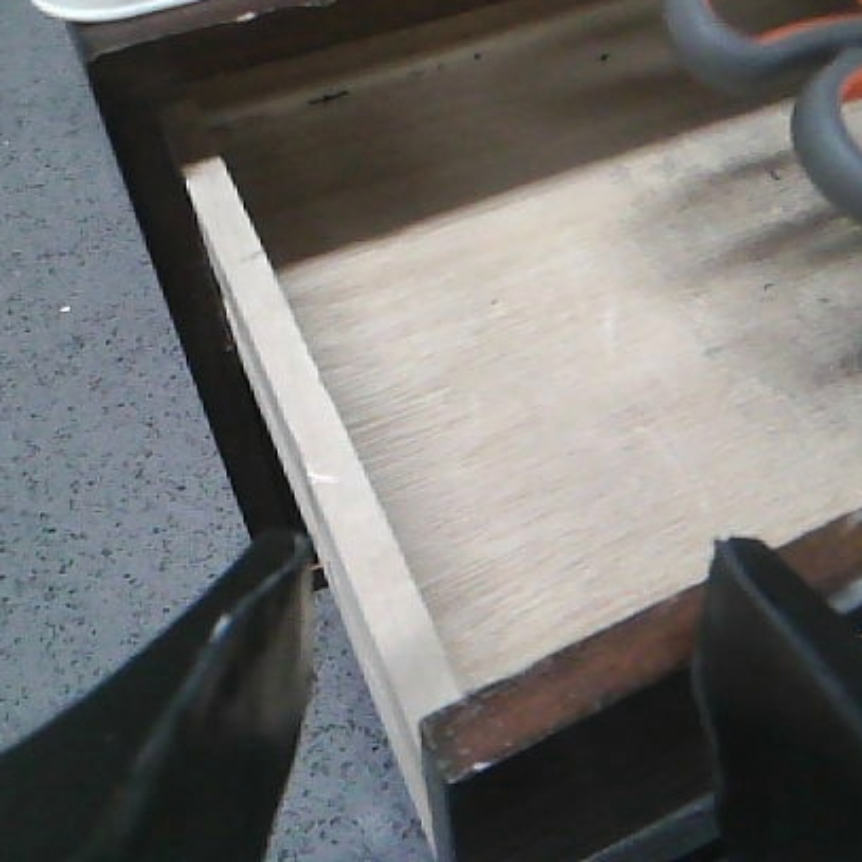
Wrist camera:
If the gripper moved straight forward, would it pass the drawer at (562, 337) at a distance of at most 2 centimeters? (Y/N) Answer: N
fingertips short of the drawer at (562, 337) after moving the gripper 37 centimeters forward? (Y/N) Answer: N
